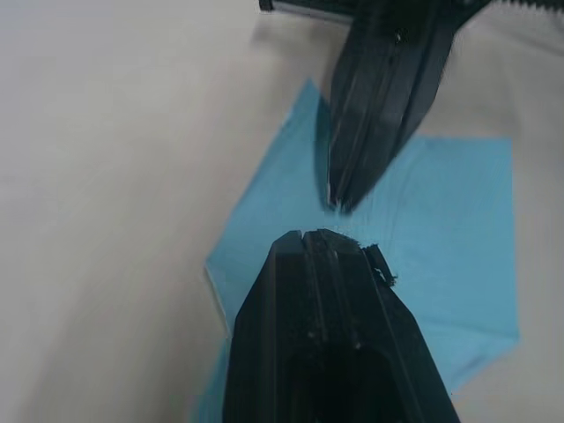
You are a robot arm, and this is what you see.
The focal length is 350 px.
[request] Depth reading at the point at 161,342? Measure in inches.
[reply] 3.7 inches
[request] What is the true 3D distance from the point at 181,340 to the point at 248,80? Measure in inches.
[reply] 4.3 inches
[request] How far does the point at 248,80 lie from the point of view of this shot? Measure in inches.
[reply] 5.9 inches
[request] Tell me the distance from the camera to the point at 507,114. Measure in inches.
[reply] 5.5 inches
